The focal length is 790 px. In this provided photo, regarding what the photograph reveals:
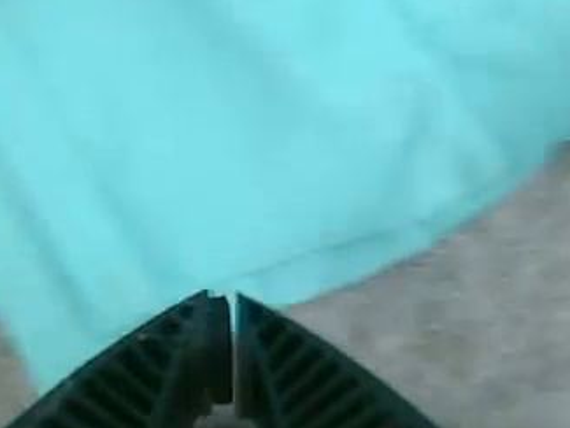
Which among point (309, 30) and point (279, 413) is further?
point (309, 30)

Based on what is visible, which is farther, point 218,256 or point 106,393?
point 218,256

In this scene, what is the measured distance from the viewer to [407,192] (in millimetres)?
200

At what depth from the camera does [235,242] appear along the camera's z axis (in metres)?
0.194

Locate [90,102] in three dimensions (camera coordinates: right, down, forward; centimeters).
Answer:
(-4.2, -2.4, 17.3)

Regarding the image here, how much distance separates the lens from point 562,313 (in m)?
0.228

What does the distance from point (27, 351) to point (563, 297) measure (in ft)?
0.476

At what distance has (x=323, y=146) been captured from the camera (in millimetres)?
190

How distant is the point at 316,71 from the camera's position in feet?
0.601

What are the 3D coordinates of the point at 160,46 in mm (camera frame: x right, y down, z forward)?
(-27, -36, 172)

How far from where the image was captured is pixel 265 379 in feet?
0.360

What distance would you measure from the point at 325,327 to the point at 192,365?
99 mm

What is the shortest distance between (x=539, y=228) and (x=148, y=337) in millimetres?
134

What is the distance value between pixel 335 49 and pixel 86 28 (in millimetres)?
56

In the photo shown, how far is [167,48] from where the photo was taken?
0.173 metres

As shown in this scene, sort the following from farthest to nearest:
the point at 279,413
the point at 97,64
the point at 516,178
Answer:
the point at 516,178, the point at 97,64, the point at 279,413

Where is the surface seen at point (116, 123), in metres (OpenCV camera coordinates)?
(-0.037, -0.020, 0.176)

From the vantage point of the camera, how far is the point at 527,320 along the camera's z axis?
0.226 meters

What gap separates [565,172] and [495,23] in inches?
1.87

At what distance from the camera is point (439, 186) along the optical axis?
7.93 inches

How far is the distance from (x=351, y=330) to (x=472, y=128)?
0.062m

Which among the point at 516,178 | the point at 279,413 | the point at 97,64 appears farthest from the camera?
the point at 516,178

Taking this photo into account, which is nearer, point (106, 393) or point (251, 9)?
point (106, 393)
